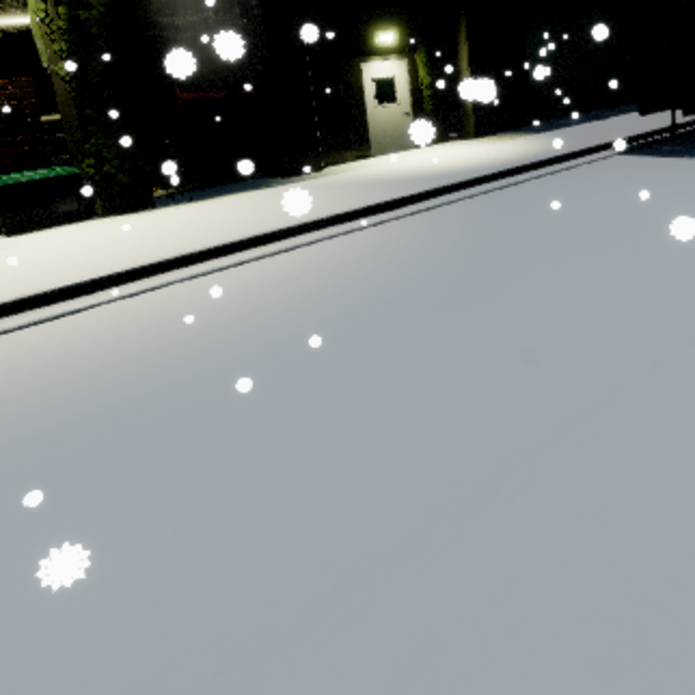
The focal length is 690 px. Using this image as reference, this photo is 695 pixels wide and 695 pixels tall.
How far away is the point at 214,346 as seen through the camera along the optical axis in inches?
292

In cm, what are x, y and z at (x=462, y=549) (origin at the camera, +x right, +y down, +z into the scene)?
(66, 106, 396)

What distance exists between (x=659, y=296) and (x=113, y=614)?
17.7 feet

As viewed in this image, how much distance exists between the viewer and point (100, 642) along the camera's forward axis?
12.9ft

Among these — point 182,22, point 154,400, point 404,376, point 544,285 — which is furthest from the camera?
point 182,22

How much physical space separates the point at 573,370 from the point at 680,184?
766cm

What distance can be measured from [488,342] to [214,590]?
3297 millimetres

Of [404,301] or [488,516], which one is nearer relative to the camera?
[488,516]

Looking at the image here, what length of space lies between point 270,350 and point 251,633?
11.8 feet

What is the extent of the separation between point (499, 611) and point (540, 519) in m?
0.69

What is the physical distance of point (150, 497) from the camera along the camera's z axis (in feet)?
16.6

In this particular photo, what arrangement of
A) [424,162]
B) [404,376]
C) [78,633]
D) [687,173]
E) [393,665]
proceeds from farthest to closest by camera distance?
1. [424,162]
2. [687,173]
3. [404,376]
4. [78,633]
5. [393,665]

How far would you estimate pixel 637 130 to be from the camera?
53.5ft

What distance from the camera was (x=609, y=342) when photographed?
596 centimetres

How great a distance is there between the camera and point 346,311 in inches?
306

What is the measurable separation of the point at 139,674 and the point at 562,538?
213cm

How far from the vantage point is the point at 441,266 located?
880 centimetres

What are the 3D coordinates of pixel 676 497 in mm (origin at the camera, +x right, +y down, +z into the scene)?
(1929, 864, 3954)

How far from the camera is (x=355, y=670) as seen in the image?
3.43 metres

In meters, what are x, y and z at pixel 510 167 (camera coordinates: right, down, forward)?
(3.36, -3.73, 13.50)

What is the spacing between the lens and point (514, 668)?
127 inches

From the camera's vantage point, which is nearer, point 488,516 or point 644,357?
point 488,516

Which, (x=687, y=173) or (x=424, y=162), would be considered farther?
(x=424, y=162)
